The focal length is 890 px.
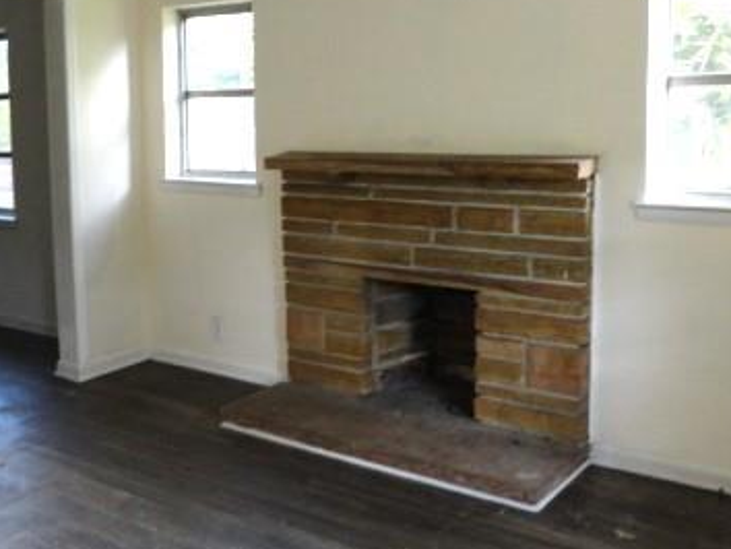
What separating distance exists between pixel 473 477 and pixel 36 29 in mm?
3707

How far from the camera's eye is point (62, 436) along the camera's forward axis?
3.98 metres

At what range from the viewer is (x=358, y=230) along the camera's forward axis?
13.8 feet

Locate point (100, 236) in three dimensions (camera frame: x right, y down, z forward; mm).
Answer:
(-1466, -207, 4813)

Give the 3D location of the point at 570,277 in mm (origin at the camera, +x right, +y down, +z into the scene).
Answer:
(802, 5, 3678)

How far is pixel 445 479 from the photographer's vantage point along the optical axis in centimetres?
357

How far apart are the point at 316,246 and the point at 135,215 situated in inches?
50.9

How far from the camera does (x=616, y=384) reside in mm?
3750

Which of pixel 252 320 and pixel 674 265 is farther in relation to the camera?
pixel 252 320

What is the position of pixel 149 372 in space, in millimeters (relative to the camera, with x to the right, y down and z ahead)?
(-1209, 550, 4956)

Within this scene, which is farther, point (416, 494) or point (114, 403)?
point (114, 403)

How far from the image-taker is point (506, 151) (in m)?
3.82

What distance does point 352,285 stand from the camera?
4.30m

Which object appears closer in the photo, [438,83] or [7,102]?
[438,83]

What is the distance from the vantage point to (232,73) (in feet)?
15.6

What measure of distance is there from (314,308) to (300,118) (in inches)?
37.2

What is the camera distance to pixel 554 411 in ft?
12.5

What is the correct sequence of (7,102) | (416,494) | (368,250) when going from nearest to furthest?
(416,494)
(368,250)
(7,102)

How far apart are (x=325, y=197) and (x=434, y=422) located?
115 cm

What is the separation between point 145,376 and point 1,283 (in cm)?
162

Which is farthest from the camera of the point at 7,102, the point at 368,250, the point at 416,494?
the point at 7,102

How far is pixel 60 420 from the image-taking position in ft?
13.7

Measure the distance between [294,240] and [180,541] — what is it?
1742mm
